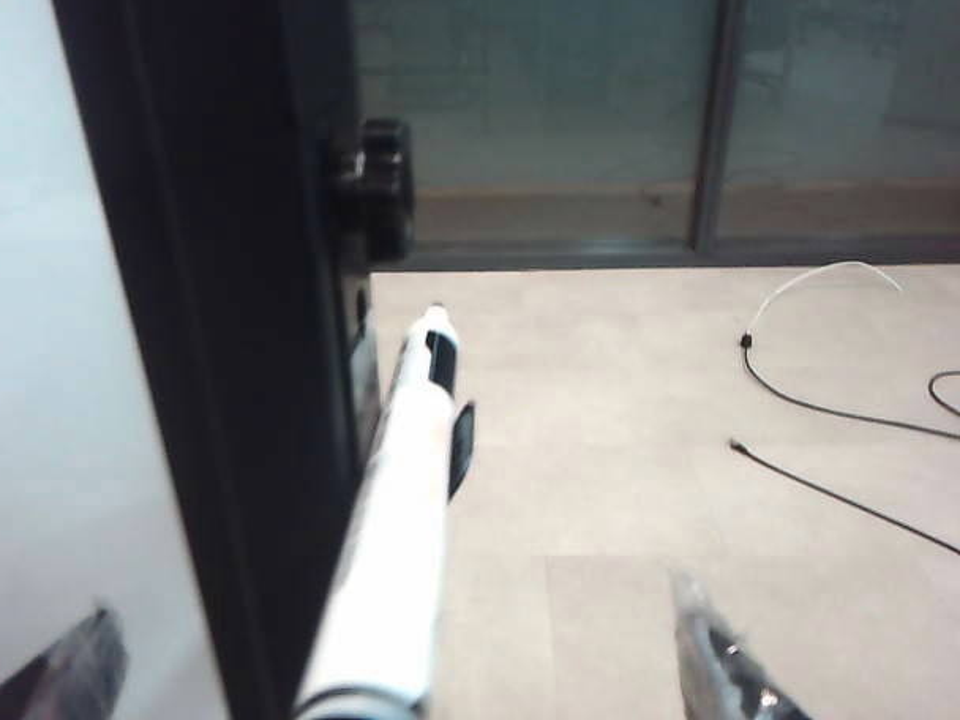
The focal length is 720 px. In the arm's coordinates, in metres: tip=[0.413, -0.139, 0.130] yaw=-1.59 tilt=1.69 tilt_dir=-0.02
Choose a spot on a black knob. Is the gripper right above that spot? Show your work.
Black knob: at (375, 183)
Going straight down, the gripper lands at: (396, 618)
Error right in the image ≈ -0.005 m
Error up in the image ≈ 0.036 m
Image right, in the arm's axes = (cos(yaw), sin(yaw)) = (cos(-1.59), sin(-1.59)) = (-0.019, -1.000)
Image up, in the arm's axes = (-sin(yaw), cos(yaw)) = (1.000, -0.019)
Move = error right × image right + error up × image up = -0.005 × (-0.019, -1.000) + 0.036 × (1.000, -0.019) = (0.036, 0.004) m
Goal = tip + move = (0.413, -0.139) + (0.036, 0.004) = (0.449, -0.135) m
Distance to move = √(0.036² + 0.004²) = 0.036 m
Lined up (within 0.02 m)? 0.036 ≥ 0.02, so no
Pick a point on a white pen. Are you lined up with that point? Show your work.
White pen: at (398, 515)
Going straight down, the gripper lands at: (396, 618)
Error right in the image ≈ -0.002 m
Error up in the image ≈ 0.019 m
Image right, in the arm's axes = (cos(yaw), sin(yaw)) = (cos(-1.59), sin(-1.59)) = (-0.019, -1.000)
Image up, in the arm's axes = (-sin(yaw), cos(yaw)) = (1.000, -0.019)
Move = error right × image right + error up × image up = -0.002 × (-0.019, -1.000) + 0.019 × (1.000, -0.019) = (0.019, 0.002) m
Goal = tip + move = (0.413, -0.139) + (0.019, 0.002) = (0.432, -0.137) m
Distance to move = √(0.019² + 0.002²) = 0.019 m
Lined up (within 0.02 m)? 0.019 < 0.02, so yes
